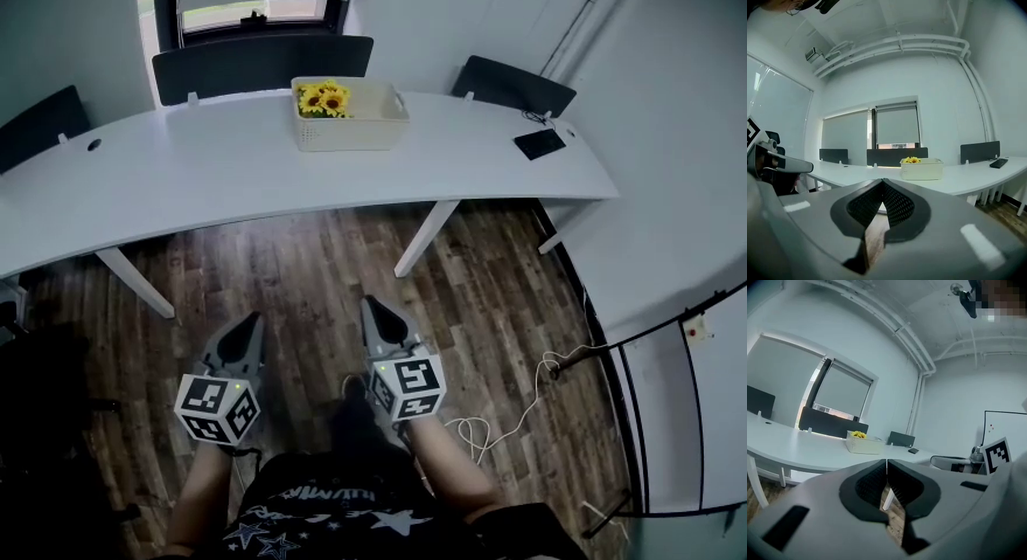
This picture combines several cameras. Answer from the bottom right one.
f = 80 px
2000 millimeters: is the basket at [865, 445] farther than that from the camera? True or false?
false
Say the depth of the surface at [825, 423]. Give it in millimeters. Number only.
758
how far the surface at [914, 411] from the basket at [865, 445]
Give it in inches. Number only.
58.1
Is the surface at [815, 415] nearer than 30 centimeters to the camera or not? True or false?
false
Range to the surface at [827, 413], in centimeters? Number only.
75.9
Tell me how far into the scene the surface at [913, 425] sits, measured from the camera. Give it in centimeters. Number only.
186.8
